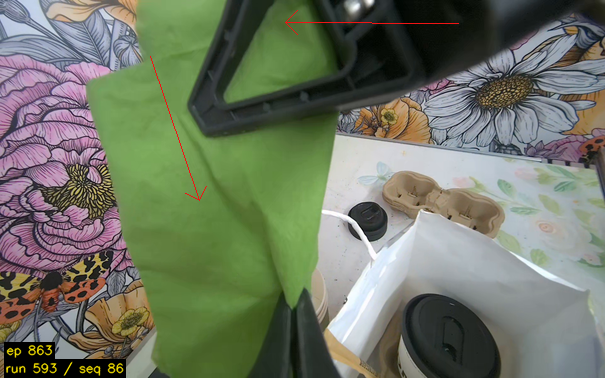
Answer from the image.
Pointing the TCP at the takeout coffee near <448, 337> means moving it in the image down.
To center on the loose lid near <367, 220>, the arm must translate right.
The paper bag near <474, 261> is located 8 inches from the end effector's fingertips.
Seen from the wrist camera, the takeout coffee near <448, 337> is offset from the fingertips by 6 inches to the right.
